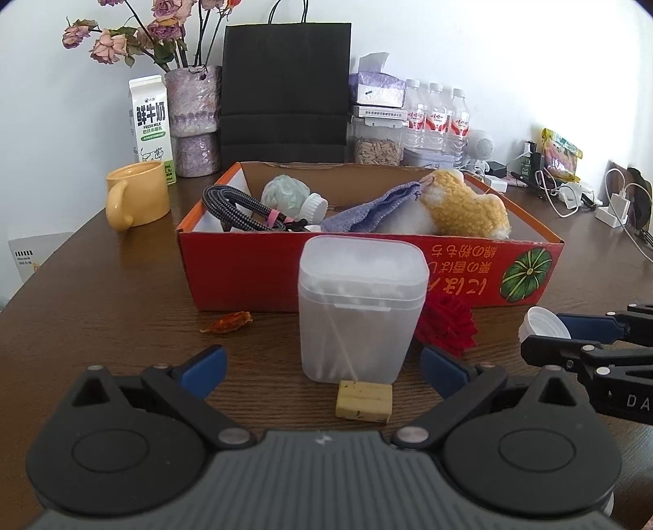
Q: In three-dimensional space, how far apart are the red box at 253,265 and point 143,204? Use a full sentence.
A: From the red box at 253,265 to point 143,204 it is 10.7 inches.
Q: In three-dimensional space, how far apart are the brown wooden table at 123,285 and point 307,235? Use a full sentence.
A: From the brown wooden table at 123,285 to point 307,235 it is 8.1 inches.
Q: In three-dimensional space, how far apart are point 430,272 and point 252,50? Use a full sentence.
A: From point 430,272 to point 252,50 it is 21.5 inches.
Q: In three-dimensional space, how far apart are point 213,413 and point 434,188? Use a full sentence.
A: From point 213,413 to point 434,188 it is 9.9 inches.
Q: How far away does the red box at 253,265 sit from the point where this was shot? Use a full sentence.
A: Relative to the camera, the red box at 253,265 sits at a depth of 8.2 inches.
